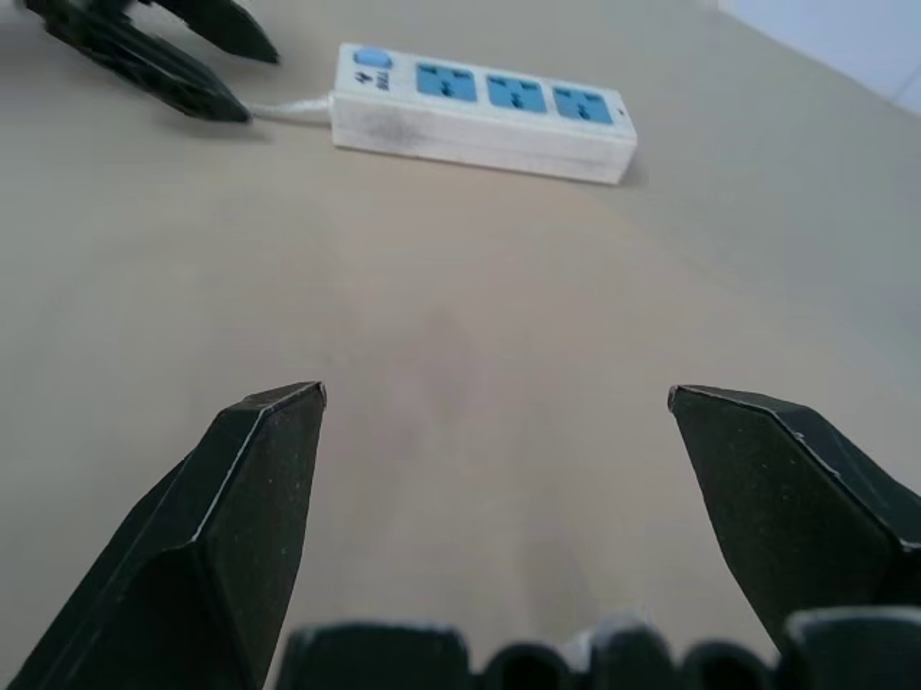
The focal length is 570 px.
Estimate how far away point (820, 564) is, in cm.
6.6
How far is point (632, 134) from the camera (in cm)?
33.5
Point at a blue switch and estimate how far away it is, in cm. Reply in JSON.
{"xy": [366, 56], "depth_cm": 31.4}
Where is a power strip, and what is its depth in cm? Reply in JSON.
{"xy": [397, 104], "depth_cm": 30.5}
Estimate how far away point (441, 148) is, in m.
0.330
